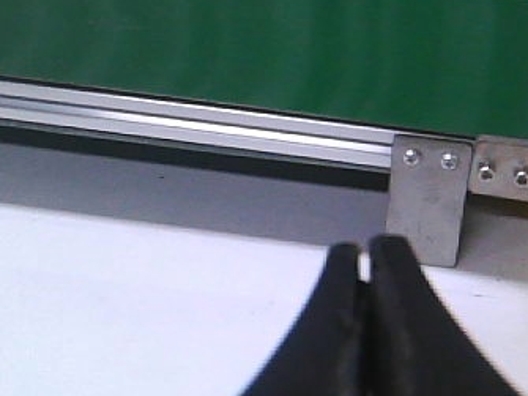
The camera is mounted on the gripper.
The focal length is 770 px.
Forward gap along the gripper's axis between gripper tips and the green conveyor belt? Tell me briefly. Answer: 26.5 cm ahead.
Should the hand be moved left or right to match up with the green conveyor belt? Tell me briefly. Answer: left
